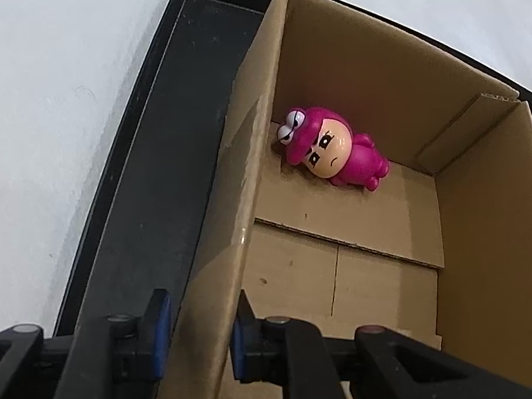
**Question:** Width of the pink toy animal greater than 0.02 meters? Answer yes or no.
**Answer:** yes

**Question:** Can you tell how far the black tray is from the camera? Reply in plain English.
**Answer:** Close to 0.203 meters.

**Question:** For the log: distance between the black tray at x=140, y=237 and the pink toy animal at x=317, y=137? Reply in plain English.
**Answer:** 0.097 meters

